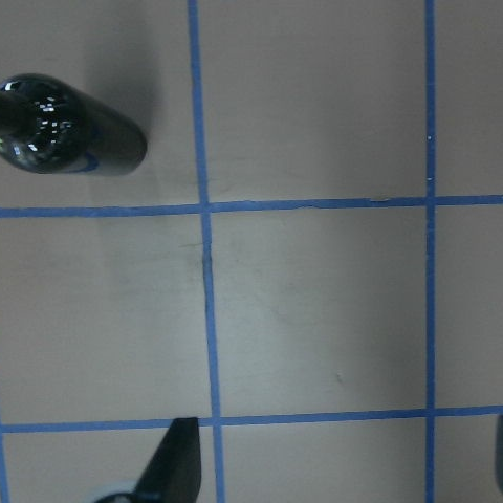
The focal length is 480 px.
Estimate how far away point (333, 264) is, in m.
0.52
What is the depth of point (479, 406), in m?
0.55
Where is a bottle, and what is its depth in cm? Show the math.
Location: (42, 125)
Endpoints: (56, 172), (58, 80)
Size in the image = sqrt((58 - 56)^2 + (172 - 80)^2) = 92 px
Physical size ≈ 6.5 cm
Depth = focal length * physical size / size in the image = 480 * 6.5 / 92 = 33.9 cm
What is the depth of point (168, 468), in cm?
11.6
